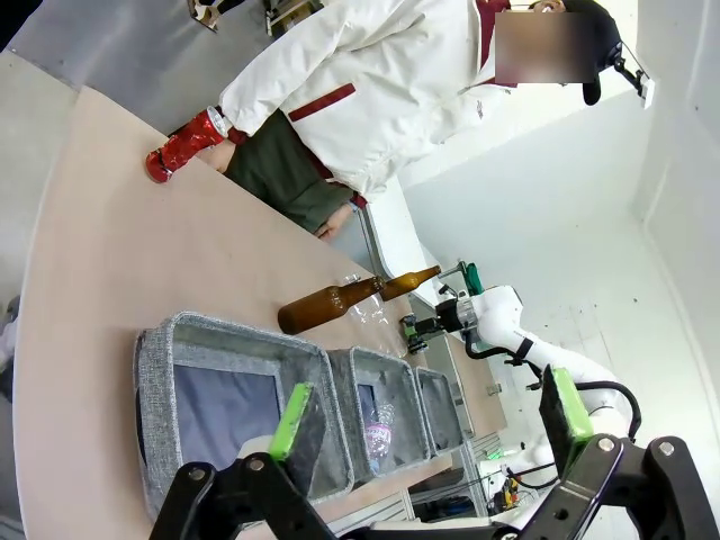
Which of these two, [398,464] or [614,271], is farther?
[614,271]

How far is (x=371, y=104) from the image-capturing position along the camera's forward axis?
775 mm

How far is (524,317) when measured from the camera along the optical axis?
11.067 feet

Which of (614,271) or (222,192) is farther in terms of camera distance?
(614,271)

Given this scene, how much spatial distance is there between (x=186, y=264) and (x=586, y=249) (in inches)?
137.40

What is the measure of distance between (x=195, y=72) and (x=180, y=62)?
0.14 meters

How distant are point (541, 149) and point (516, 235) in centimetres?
97.8

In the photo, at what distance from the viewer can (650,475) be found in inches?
3.18

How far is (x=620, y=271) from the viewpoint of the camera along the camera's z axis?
3.00 metres

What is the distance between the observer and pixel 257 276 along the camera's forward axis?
2.221 feet

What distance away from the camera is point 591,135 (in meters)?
2.26

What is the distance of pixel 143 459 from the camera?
340mm

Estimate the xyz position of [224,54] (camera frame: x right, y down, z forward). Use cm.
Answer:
(-105.3, -172.0, 272.5)

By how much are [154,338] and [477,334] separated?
834 millimetres

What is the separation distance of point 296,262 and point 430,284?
3.798ft

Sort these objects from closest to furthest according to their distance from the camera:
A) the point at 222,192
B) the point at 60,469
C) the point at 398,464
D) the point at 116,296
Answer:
1. the point at 60,469
2. the point at 116,296
3. the point at 222,192
4. the point at 398,464

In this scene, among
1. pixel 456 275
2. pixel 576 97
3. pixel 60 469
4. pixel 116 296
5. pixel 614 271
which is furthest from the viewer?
pixel 614 271

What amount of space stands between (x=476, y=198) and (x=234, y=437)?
260.9 centimetres

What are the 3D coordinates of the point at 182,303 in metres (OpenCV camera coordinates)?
(-0.232, 0.035, 0.500)

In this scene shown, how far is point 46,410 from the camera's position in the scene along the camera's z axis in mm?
280

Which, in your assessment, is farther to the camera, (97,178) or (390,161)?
(390,161)

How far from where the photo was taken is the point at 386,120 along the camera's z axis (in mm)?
800

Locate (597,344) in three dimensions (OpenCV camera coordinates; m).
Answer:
(1.979, 0.571, 2.967)
